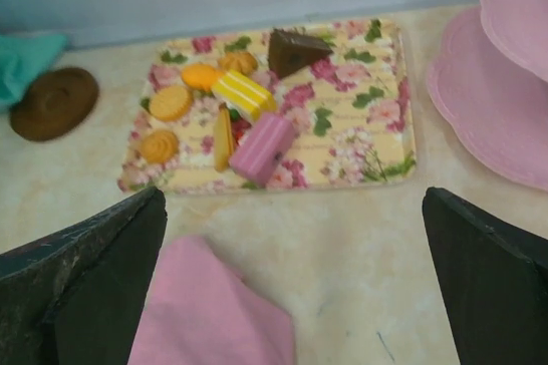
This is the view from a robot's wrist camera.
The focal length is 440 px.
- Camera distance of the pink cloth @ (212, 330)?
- 32.9cm
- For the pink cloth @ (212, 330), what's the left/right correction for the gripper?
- Left by 6.9cm
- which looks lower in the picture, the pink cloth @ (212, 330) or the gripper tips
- The pink cloth @ (212, 330)
